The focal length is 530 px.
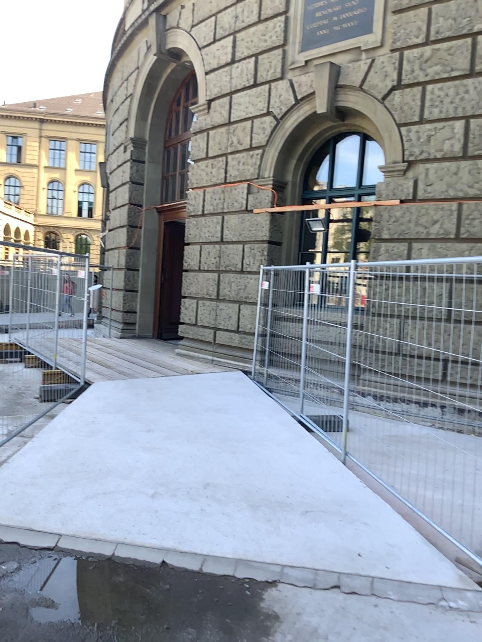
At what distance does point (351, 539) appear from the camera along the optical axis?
11.7ft

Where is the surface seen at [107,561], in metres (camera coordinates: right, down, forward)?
(-0.80, 1.49, 3.21)

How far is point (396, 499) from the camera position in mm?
4320

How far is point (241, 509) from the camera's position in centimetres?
392

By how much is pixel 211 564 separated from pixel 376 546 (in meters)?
1.10

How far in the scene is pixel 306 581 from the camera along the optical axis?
10.2 feet

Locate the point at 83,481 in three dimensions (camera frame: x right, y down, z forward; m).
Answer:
(-1.24, 1.32, 4.22)

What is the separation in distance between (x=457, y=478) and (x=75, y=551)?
10.5 feet

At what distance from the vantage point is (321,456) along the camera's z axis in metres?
4.99

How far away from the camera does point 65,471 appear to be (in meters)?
4.38

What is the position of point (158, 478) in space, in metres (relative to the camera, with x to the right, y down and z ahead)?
(-0.66, 1.34, 4.32)

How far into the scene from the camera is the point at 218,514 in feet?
12.6

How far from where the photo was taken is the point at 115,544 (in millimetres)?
3355

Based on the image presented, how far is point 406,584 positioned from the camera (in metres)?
3.13
